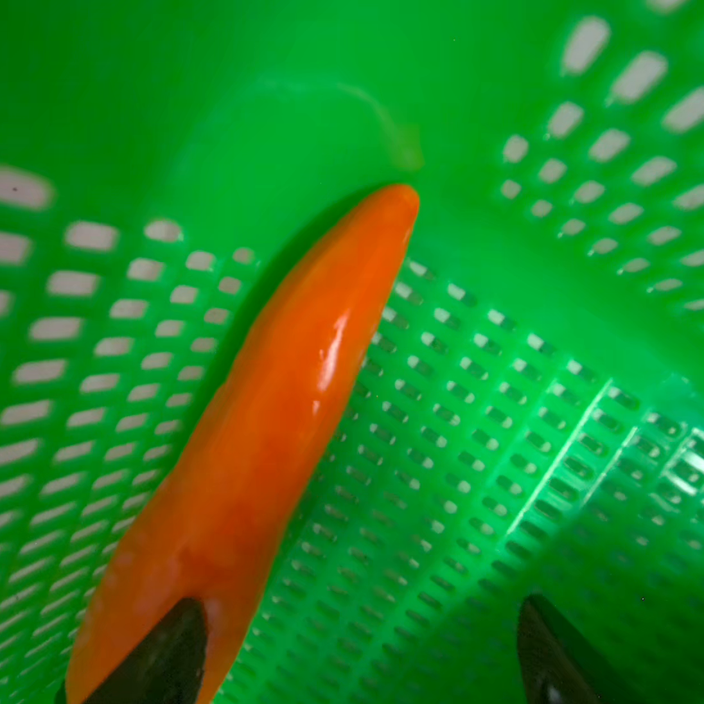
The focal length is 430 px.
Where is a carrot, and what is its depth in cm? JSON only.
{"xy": [201, 544], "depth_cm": 10.0}
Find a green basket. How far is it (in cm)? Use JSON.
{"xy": [43, 188], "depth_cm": 5.7}
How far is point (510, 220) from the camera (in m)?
0.093
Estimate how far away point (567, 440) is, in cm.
11.2
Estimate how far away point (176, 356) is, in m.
0.097
